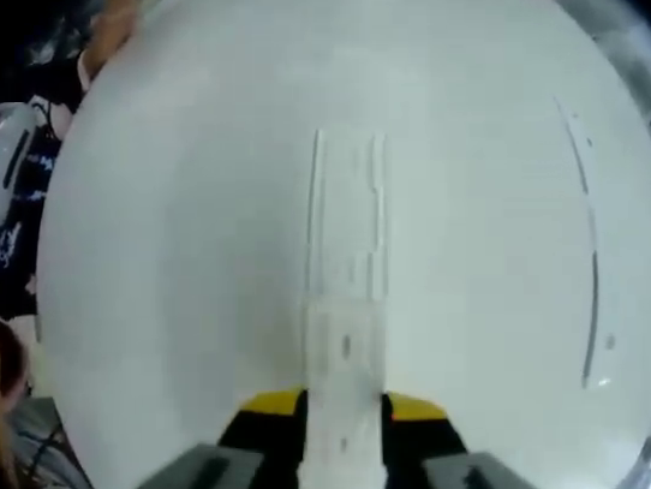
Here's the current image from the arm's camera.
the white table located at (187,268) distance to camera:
12.8 cm
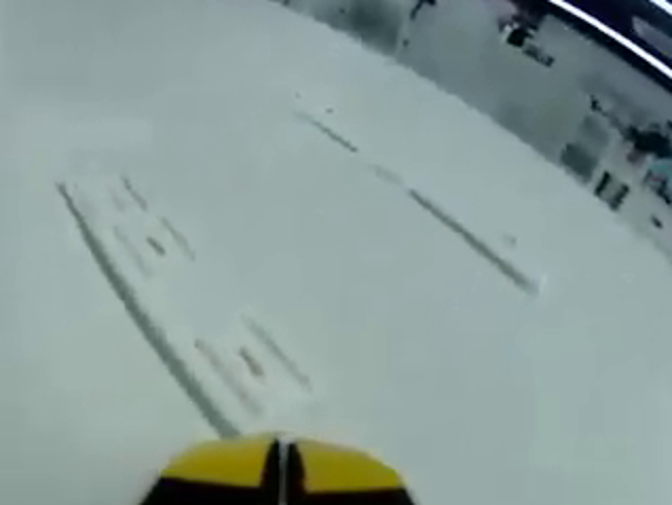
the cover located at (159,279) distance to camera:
15.8 cm
